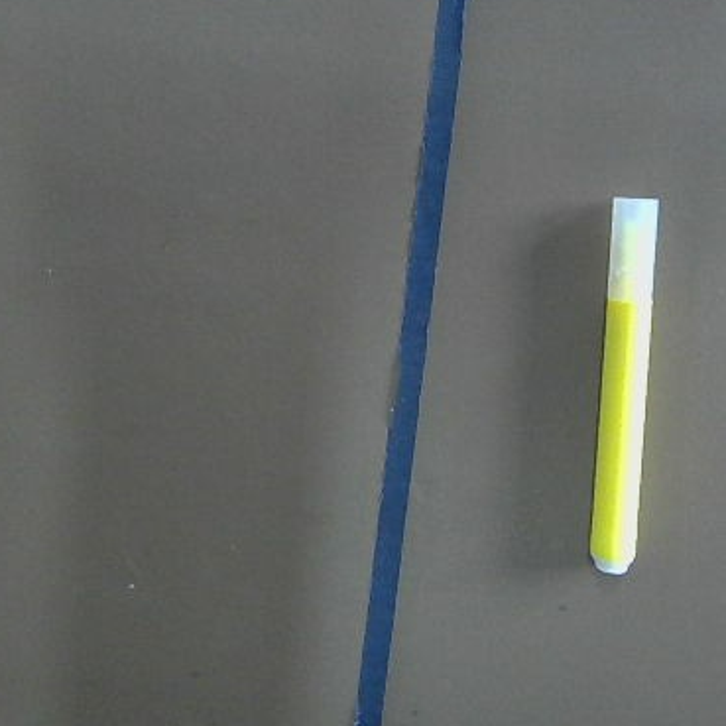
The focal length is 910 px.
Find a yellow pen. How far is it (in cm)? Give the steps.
Position in the image: (634, 217)
Edges: (611, 573), (636, 198)
Size in pixels = sqrt((636 - 611)**2 + (573 - 198)**2) = 376 px
Physical size ~ 13.3 cm
Depth = focal length * physical size / size in pixels = 910 * 13.3 / 376 = 32.2 cm
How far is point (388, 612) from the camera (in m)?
0.33
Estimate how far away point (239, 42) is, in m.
0.32
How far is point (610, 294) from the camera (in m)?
0.32
